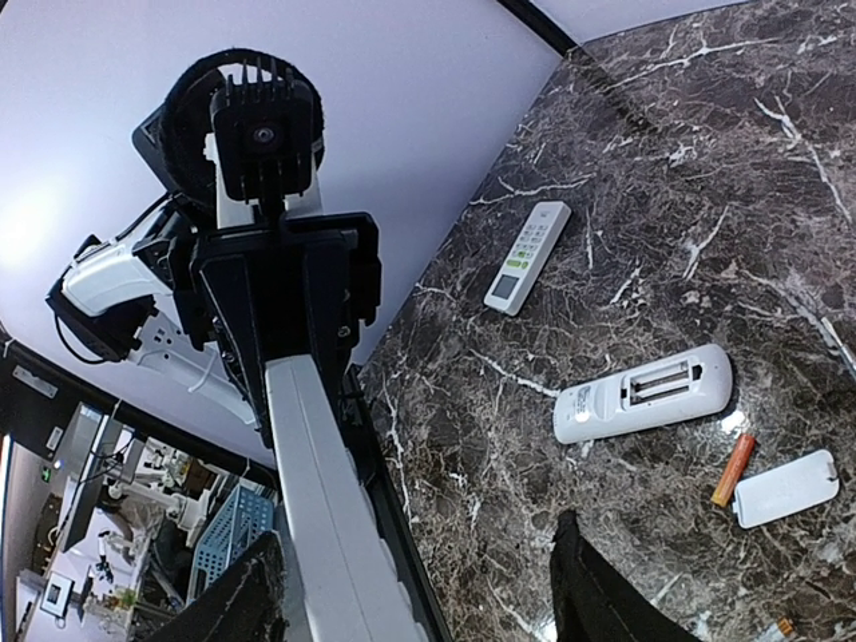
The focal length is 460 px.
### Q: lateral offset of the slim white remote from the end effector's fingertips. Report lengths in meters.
0.118 to the right

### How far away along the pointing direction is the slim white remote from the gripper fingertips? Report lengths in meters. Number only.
0.399

